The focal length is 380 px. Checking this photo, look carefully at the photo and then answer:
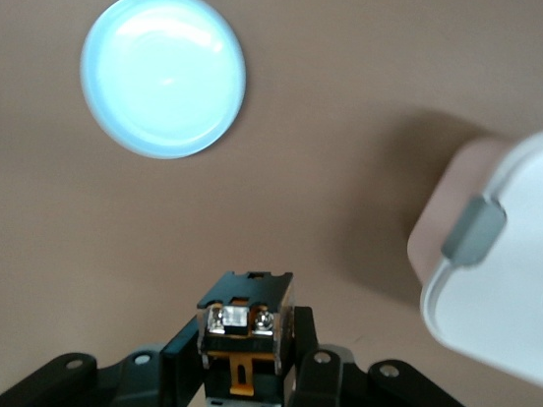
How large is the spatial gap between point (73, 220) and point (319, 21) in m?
0.408

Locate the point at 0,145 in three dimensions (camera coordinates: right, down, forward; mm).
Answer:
(-348, -75, 488)

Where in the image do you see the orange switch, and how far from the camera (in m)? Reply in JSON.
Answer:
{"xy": [247, 325], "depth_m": 0.117}

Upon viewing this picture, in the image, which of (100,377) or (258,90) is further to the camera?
(258,90)

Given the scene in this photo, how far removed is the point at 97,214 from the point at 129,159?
9.2 cm

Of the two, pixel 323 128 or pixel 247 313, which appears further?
pixel 323 128

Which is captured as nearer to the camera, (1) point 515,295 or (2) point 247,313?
(2) point 247,313

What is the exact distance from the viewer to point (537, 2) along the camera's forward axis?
41.9 cm

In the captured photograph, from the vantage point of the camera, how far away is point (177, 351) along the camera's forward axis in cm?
12.2

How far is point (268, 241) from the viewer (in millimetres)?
521

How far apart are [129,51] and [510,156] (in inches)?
16.39

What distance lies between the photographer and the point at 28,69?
45.7cm

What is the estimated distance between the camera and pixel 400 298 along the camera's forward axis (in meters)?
0.545

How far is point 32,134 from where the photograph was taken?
48.2cm

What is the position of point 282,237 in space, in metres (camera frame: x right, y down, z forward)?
(0.015, 0.046, 0.519)

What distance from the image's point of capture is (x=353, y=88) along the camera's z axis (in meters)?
0.455

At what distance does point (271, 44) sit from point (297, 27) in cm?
3.5

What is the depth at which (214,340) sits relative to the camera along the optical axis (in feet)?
0.396
